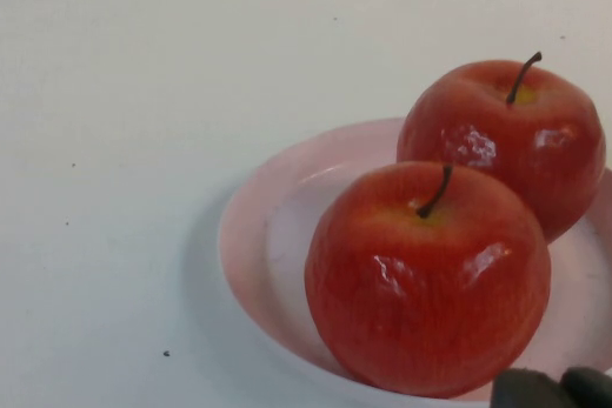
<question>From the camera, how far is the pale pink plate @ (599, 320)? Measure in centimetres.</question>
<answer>28.8 cm</answer>
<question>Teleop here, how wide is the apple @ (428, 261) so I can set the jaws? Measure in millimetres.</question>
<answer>79 mm</answer>
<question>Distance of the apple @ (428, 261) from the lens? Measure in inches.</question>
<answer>8.4 in</answer>
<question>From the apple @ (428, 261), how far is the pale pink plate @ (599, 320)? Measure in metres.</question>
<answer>0.115 m</answer>
